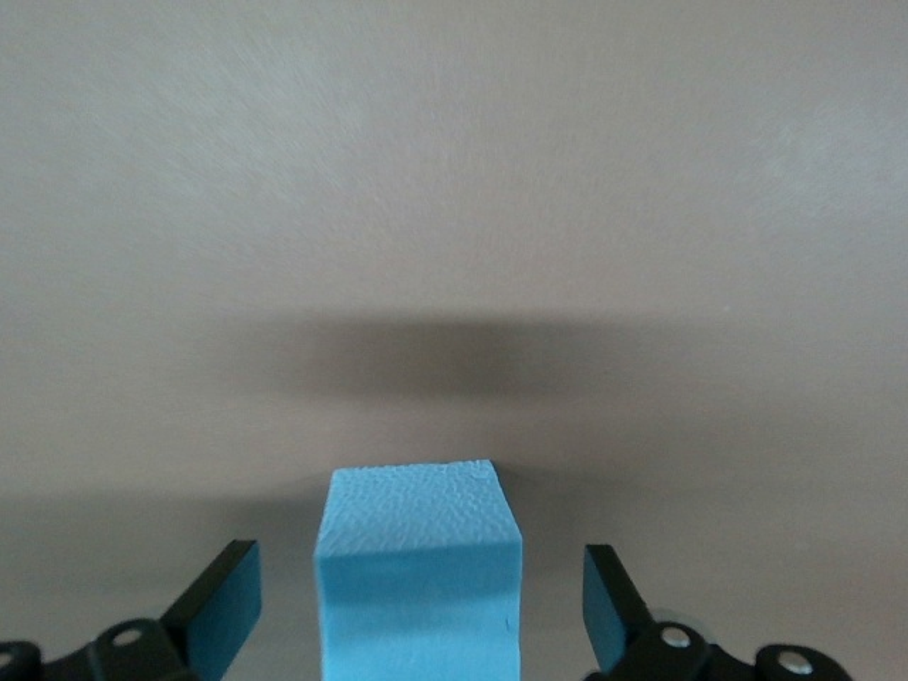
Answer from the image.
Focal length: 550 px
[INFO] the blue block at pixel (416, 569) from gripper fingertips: 10 millimeters
